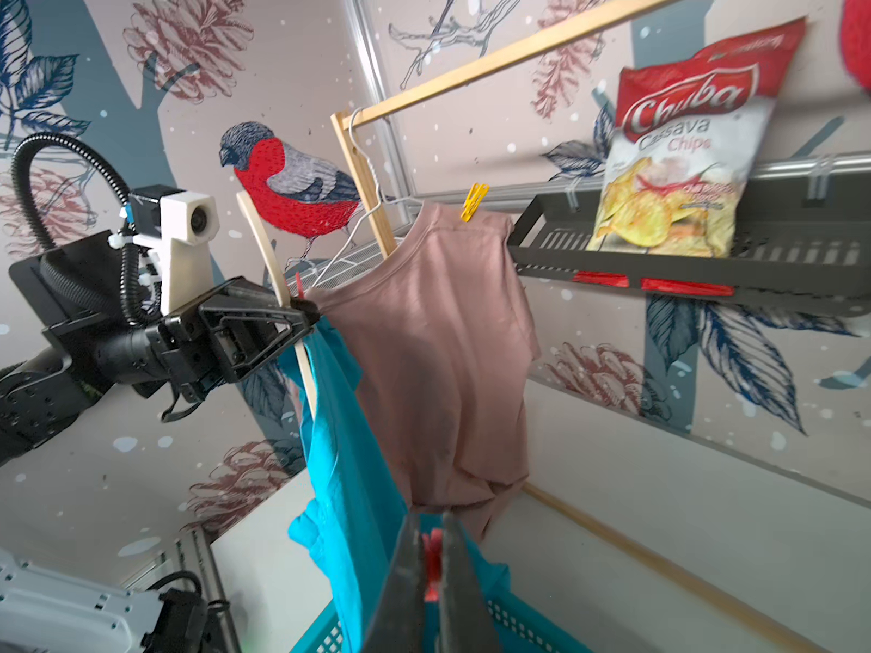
<question>What's your best estimate of how long the red crisp packet is in cm? Round it.</question>
<answer>24 centimetres</answer>
<question>Would you mind estimating how wide the red crisp packet is in cm? Round it.</question>
<answer>17 centimetres</answer>
